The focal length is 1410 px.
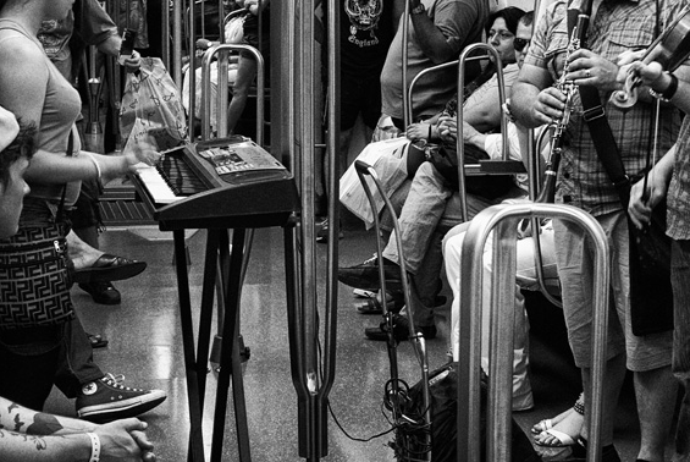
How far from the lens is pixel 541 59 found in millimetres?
4452

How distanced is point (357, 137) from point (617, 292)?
184 centimetres

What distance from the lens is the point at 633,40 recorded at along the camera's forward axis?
13.4ft

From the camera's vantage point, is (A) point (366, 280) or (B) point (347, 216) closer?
(A) point (366, 280)

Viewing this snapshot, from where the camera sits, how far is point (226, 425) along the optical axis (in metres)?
5.21

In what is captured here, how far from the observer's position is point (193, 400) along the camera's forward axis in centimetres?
376

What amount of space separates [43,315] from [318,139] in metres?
1.01

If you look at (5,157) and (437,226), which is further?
(437,226)

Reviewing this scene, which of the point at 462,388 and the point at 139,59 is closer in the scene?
the point at 462,388

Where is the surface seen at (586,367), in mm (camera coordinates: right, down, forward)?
(708, 399, 4097)

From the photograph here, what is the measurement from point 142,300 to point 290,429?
227 cm

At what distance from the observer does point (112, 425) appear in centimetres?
303

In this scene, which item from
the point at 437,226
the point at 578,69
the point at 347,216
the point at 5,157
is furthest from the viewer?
the point at 347,216

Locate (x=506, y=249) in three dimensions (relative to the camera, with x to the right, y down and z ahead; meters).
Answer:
(0.26, 0.03, 2.29)

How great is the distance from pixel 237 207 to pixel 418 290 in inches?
102

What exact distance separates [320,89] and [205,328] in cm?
72

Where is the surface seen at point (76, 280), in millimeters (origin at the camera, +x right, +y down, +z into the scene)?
(-1300, 240, 6877)

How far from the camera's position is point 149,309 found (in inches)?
272

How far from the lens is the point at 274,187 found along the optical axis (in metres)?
3.51

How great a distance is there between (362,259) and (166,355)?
4.48 feet

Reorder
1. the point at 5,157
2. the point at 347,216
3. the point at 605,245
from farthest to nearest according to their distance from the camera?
the point at 347,216 → the point at 5,157 → the point at 605,245

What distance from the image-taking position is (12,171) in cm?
325

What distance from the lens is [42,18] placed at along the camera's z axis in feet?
14.3
